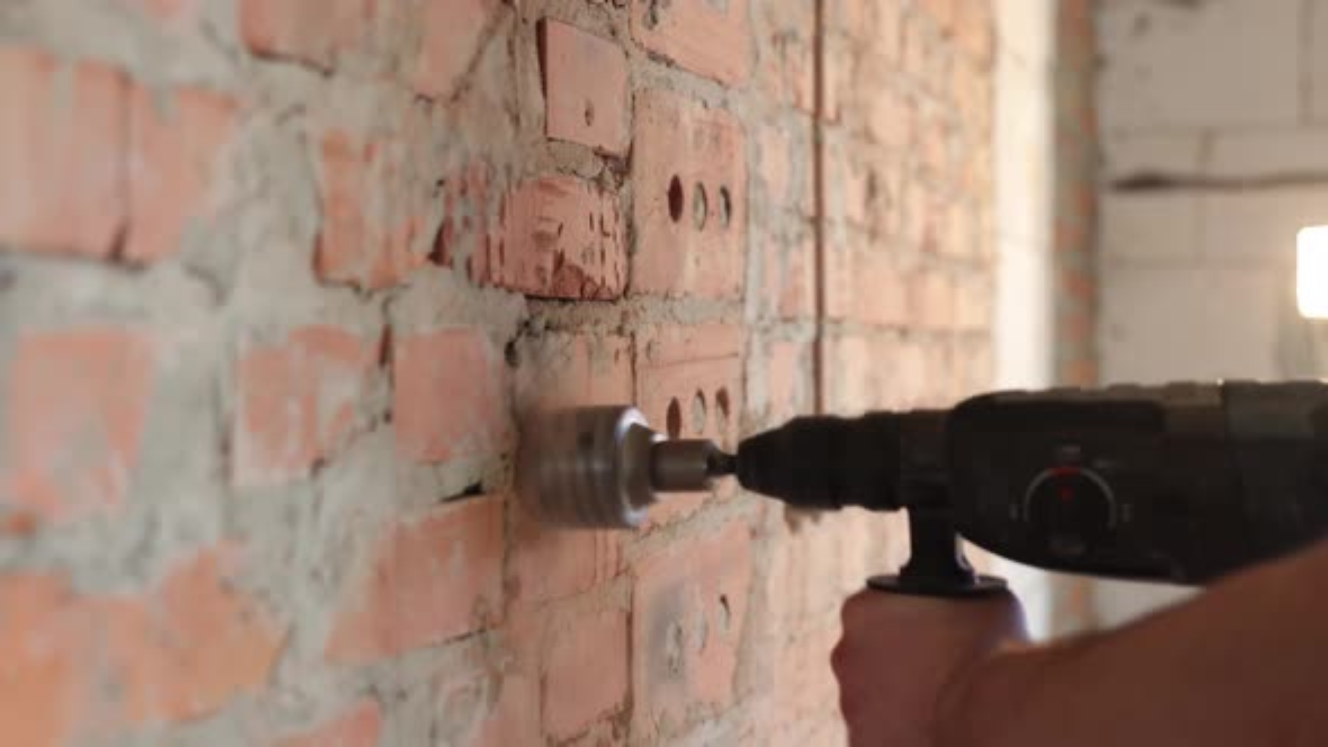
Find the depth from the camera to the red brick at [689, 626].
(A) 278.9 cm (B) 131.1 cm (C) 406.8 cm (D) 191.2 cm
B
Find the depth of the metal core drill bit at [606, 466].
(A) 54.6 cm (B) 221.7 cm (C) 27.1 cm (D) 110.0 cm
D
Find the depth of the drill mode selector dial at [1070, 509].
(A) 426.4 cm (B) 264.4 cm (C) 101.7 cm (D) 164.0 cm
C
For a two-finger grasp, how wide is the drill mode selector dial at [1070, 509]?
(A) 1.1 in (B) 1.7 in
B
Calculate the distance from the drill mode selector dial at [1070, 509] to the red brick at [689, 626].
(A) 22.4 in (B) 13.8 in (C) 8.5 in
B
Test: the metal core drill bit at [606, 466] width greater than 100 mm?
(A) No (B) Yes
A
